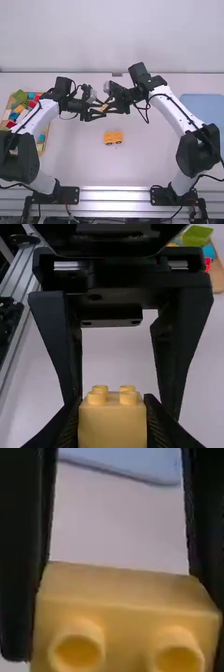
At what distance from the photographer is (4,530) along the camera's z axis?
6.8 centimetres

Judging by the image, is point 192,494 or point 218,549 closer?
point 218,549

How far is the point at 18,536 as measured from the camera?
0.224 ft

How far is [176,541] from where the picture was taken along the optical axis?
0.492 metres

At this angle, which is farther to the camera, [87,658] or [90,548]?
[90,548]

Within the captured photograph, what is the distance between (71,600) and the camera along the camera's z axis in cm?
7.0

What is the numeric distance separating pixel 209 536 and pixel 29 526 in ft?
0.141

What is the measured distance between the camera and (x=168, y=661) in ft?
0.237

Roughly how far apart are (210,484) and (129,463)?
0.472 m

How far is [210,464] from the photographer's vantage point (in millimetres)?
104

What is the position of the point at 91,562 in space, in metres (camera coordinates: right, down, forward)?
(-0.022, 0.002, 0.435)

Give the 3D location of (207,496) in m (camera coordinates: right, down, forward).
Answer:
(0.022, -0.015, 0.100)

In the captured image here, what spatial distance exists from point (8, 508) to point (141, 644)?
3.2 cm

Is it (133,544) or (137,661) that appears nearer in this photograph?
(137,661)

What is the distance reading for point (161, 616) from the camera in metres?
0.071

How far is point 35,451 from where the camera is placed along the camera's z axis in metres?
0.066

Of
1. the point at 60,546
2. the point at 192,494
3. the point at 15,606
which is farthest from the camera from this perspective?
the point at 60,546

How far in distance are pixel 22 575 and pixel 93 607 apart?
13 mm

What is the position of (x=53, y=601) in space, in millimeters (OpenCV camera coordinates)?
(-10, 7, 70)

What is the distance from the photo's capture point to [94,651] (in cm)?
7.0

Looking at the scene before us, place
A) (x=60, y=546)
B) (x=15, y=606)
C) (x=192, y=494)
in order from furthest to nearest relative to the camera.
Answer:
1. (x=60, y=546)
2. (x=192, y=494)
3. (x=15, y=606)

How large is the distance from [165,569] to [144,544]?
0.039 m
